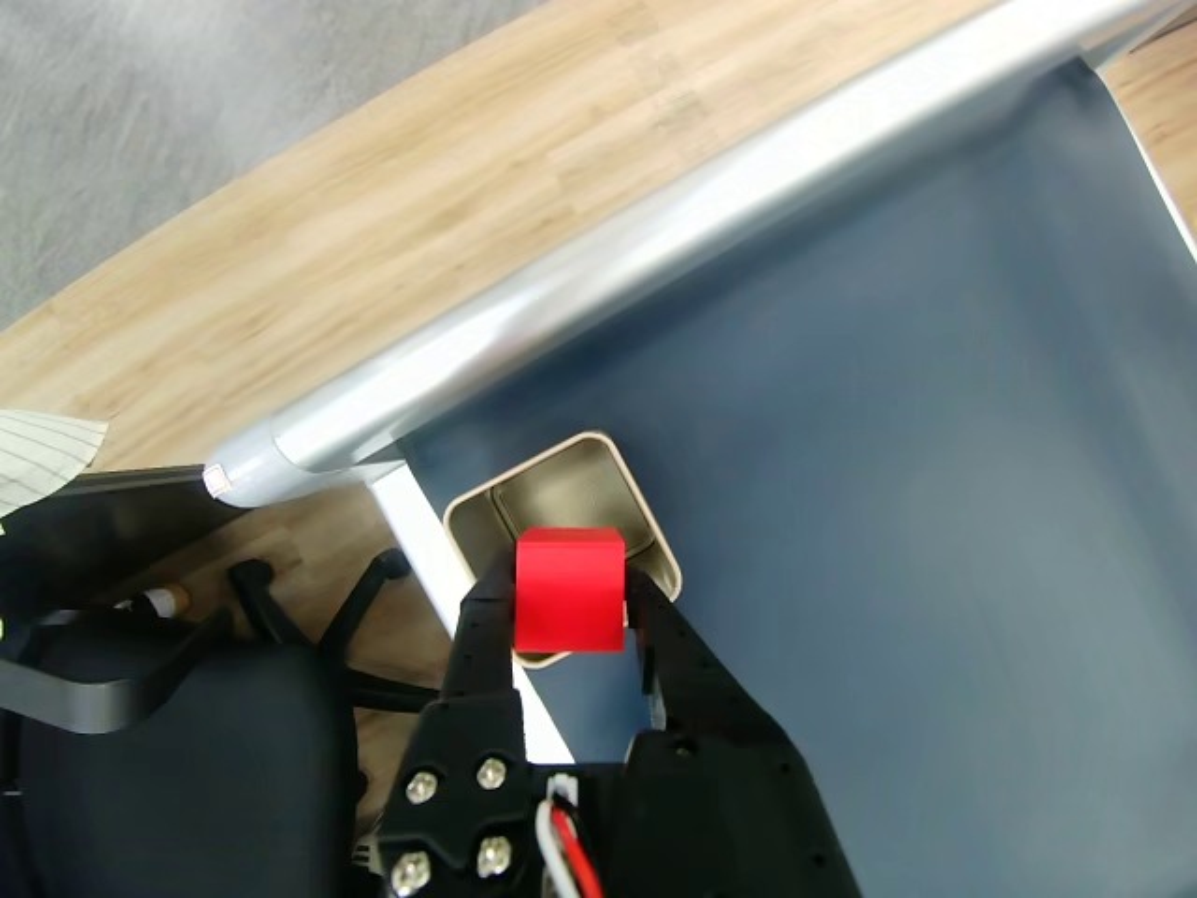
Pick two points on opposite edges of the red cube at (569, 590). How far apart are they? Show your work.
Real span ~ 3.2 cm
Opposite edges: (517, 590), (623, 590)
Apparent span = 623 - 517 = 106 px
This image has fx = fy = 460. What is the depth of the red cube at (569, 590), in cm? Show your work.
Distance = focal length * real span / apparent span = 460 * 3.2 / 106 = 13.9 cm
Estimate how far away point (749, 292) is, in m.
0.23
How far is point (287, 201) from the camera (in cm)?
95.3
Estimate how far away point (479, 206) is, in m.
0.92
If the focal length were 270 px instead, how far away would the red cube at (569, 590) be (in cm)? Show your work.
Distance = focal length * real span / apparent span = 270 * 3.2 / 106 = 8.2 cm
